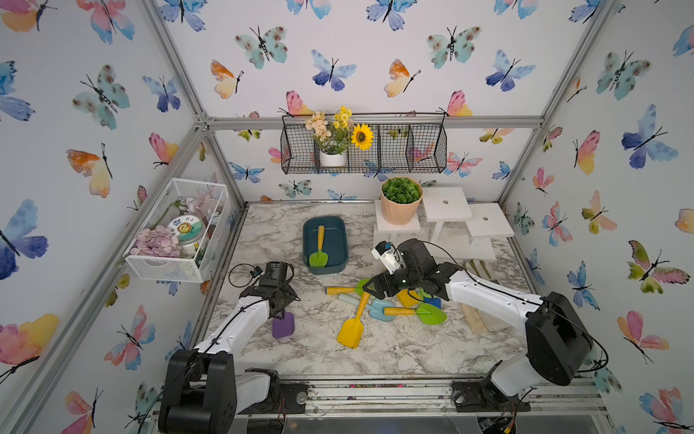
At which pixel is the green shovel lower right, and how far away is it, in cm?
(429, 313), 88.9 cm
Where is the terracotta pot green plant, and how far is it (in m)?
(401, 196), 0.856 m
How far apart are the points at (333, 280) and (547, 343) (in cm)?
68.0
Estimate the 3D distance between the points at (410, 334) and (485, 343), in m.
0.23
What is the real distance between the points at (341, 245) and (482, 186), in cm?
67.6
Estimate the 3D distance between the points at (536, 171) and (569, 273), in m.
0.39
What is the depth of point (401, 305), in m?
0.92
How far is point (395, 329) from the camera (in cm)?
87.9
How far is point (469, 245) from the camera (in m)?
1.07
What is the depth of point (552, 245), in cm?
94.5
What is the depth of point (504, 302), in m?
0.50
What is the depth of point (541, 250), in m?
1.03
